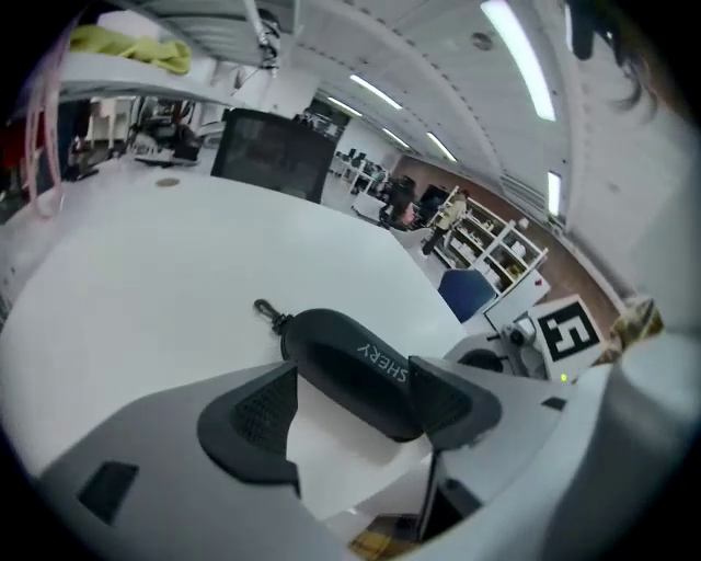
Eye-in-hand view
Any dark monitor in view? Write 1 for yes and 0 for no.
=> 1
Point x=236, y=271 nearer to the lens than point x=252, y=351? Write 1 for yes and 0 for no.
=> 0
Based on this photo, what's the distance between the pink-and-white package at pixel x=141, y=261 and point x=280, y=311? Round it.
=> This photo doesn't show any pink-and-white package.
